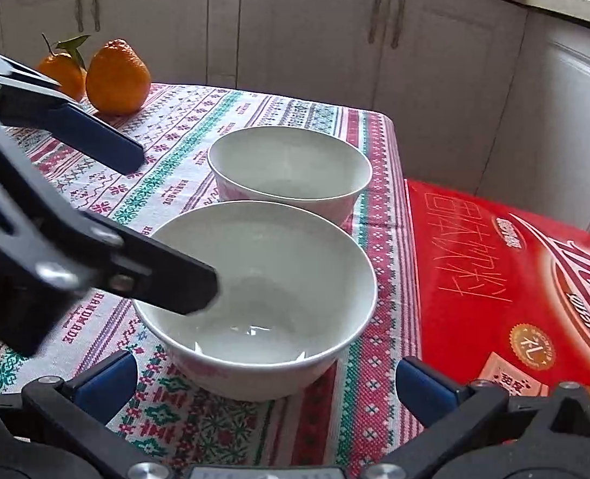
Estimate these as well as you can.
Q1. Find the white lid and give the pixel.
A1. I can't see the white lid here.

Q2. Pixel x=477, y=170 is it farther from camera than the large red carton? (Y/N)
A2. Y

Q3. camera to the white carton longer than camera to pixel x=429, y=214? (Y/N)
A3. No white carton in view, so I can't say.

